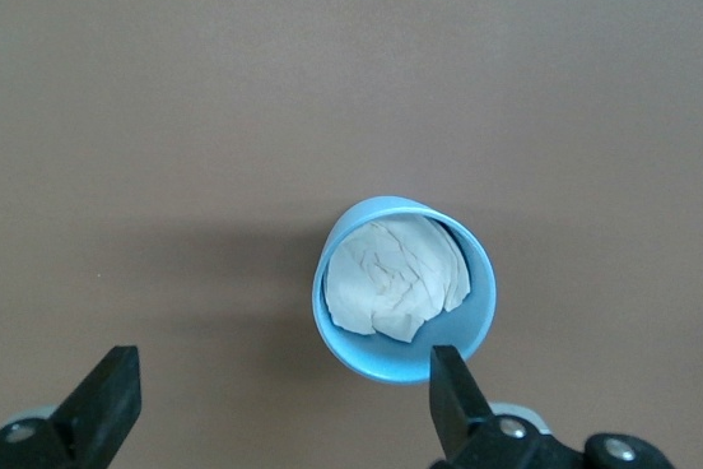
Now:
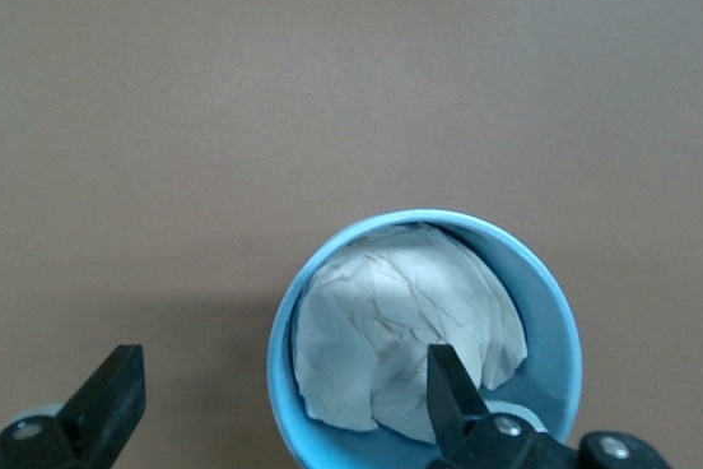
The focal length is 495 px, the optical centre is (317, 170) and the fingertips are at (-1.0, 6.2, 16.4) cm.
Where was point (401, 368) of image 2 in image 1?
[392, 297]
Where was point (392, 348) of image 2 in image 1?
[387, 284]
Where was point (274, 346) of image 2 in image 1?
[316, 284]
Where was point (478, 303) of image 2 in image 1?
[443, 257]
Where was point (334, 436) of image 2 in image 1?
[350, 337]
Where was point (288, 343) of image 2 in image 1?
[322, 281]
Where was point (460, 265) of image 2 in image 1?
[429, 232]
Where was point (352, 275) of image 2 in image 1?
[361, 237]
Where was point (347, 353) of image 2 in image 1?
[357, 288]
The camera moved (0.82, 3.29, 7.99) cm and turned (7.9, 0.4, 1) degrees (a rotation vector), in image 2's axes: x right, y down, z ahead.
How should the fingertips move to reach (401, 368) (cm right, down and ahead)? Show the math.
Same point in image 1: (392, 297)
Lens distortion: small
Corrected for the turn = (392, 297) rotated by (-7.9, -0.4, -1) degrees = (395, 371)
Disparity in x = 395 − 401 = -6 px, too small to triangulate
Depth by eye ≈ 15.8 cm
Right of the camera = (x − centre x) × depth / focal length = (401 − 317) × 15.8 / 495 = 2.7 cm
Down from the camera = (y − centre y) × depth / focal length = (368 − 170) × 15.8 / 495 = 6.3 cm
Offset = (right, down, depth) − fingertips = (2.7, 6.3, 15.8) − (-1.0, 6.2, 16.4) = (3.7, 0.1, -0.6) cm
Between the fingers? maybe
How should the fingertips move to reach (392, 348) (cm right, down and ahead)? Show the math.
Same point in image 1: (387, 284)
Lens distortion: small
Corrected for the turn = (387, 284) rotated by (-7.9, -0.4, -1) degrees = (389, 357)
Disparity in y = 357 − 348 = 9 px, too small to triangulate
Depth by eye ≈ 15.8 cm
Right of the camera = (x − centre x) × depth / focal length = (392 − 317) × 15.8 / 495 = 2.4 cm
Down from the camera = (y − centre y) × depth / focal length = (348 − 170) × 15.8 / 495 = 5.7 cm
Offset = (right, down, depth) − fingertips = (2.4, 5.7, 15.8) − (-1.0, 6.2, 16.4) = (3.4, -0.5, -0.6) cm
Between the fingers? maybe
